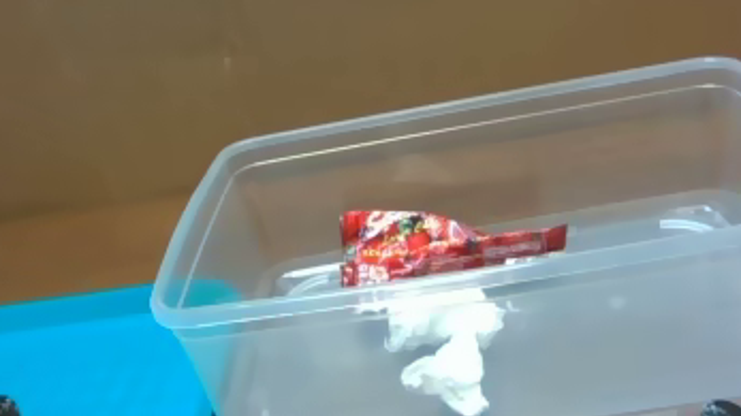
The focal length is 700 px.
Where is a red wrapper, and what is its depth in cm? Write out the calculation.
Position in the image: (400, 246)
Edges: (344, 248), (562, 248)
Apparent span = 562 - 344 = 218 px
True span: about 12.9 cm
Distance from the camera = focal length * true span / apparent span = 700 * 12.9 / 218 = 41.4 cm
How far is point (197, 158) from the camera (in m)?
0.643
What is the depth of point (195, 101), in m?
0.617
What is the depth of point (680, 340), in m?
0.285
